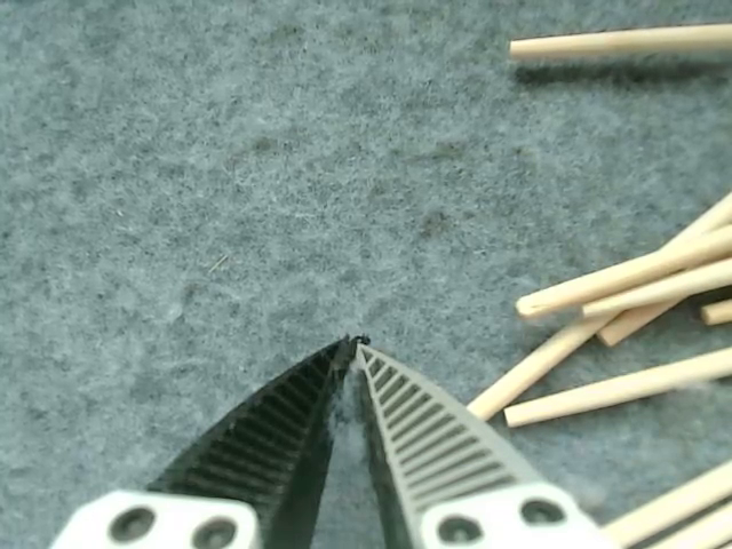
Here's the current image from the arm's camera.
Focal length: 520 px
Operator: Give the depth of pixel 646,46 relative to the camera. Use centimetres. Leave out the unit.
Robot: 12.4
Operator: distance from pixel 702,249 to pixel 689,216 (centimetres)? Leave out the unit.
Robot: 1.0
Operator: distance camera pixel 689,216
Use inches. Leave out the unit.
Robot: 4.9
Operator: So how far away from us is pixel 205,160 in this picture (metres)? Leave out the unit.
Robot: 0.141
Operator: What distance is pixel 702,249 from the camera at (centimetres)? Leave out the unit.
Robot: 11.8
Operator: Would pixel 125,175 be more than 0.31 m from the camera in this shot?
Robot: no
